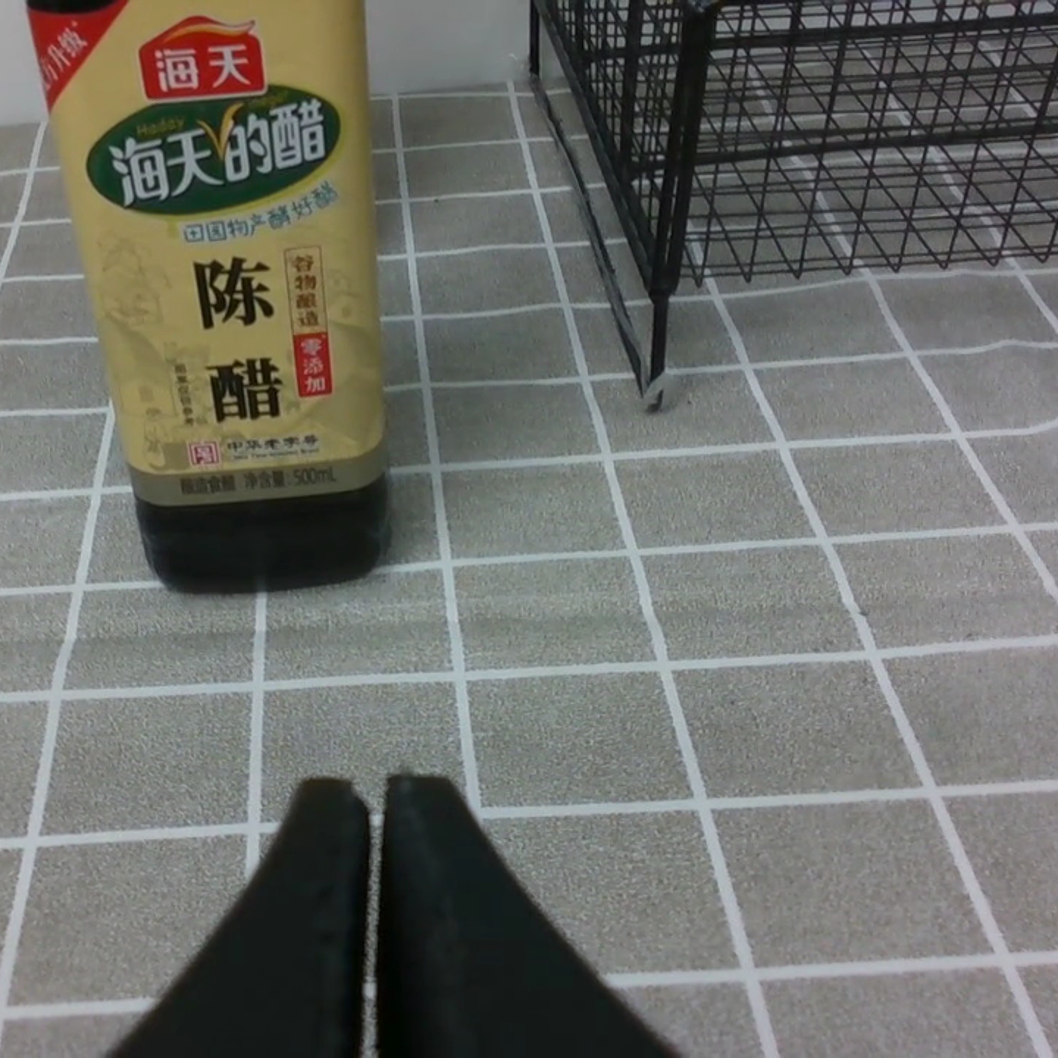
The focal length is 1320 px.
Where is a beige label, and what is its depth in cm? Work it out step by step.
Location: (210, 112)
Opposite edges: (82, 256), (375, 239)
Span in the image = sqrt((375 - 82)**2 + (256 - 239)**2) = 293 px
Physical span ~ 6.1 cm
Depth = focal length * physical span / span in the image = 1320 * 6.1 / 293 = 27.5 cm
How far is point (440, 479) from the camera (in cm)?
36.6
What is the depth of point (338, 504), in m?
0.319
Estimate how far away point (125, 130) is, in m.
0.255
